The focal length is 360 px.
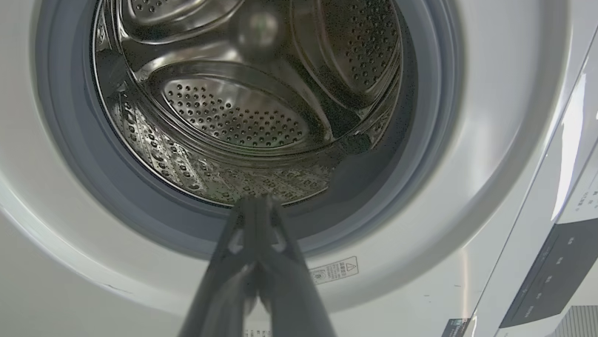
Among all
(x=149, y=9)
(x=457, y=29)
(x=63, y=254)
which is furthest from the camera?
(x=149, y=9)

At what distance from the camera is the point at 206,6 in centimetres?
60.9

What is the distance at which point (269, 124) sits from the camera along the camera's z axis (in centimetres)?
73.5

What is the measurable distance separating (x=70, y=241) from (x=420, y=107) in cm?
37.2

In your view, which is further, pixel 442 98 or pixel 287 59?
pixel 287 59

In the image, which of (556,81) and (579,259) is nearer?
(556,81)

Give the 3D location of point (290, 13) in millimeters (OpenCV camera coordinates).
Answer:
(-16, -256, 619)

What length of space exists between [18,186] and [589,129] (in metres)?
0.51

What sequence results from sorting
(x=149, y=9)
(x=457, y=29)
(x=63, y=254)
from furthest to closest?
(x=149, y=9) → (x=63, y=254) → (x=457, y=29)

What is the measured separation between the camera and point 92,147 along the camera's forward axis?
0.33 m

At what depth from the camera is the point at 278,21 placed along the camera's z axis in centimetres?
62.6

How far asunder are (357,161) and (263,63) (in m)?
0.34

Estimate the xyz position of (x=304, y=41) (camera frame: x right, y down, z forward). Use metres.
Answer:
(0.007, -0.218, 0.643)

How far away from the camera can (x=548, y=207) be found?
34.5 centimetres

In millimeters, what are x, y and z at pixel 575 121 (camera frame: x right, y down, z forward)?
(214, -36, 303)

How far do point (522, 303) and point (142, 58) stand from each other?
2.224 ft

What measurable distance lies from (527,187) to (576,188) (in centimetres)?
4.8

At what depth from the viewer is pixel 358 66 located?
66.0cm

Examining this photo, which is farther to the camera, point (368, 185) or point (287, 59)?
point (287, 59)

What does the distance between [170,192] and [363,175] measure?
22.1 centimetres

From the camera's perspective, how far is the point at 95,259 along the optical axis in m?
0.38

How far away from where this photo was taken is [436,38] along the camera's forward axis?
0.28m

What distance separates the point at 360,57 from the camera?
65.1cm
